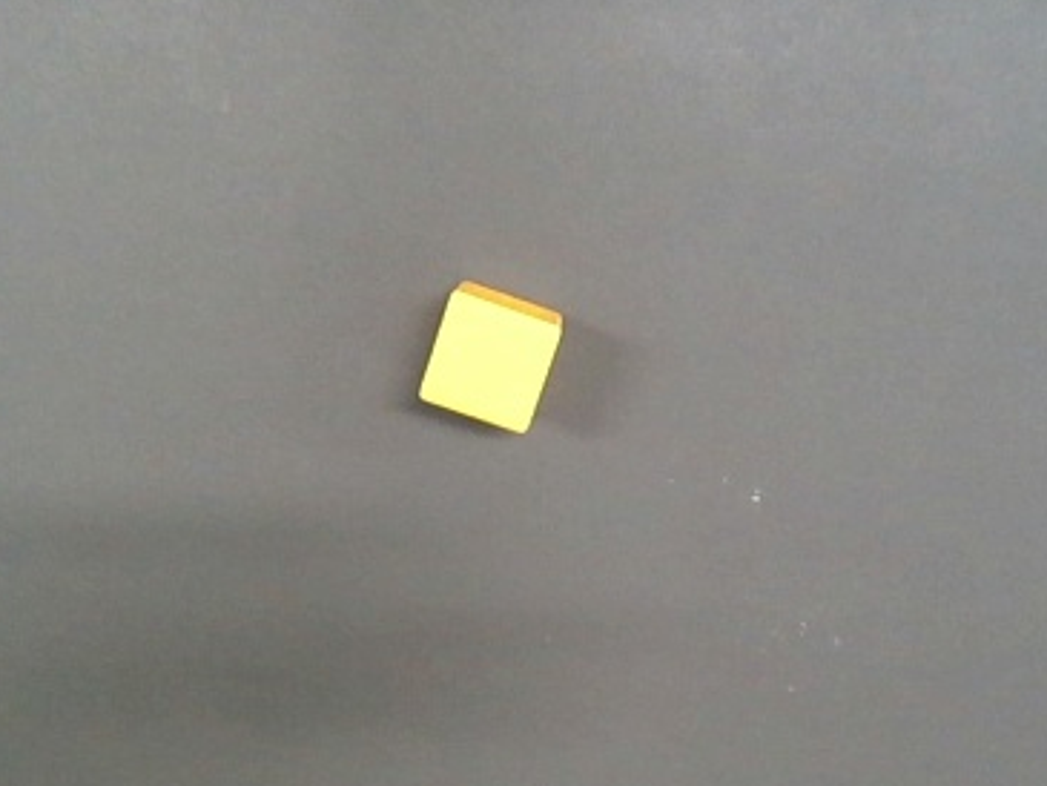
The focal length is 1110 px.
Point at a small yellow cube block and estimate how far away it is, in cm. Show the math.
Location: (497, 339)
Endpoints: (471, 418), (512, 295)
Size in the image = √((512 − 471)² + (418 − 295)²) = 130 px
Real size ≈ 5.6 cm
Distance from the camera = focal length × real size / size in the image = 1110 × 5.6 / 130 = 47.8 cm
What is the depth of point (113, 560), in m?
0.566
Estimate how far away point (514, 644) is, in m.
0.572
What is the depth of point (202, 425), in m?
0.547
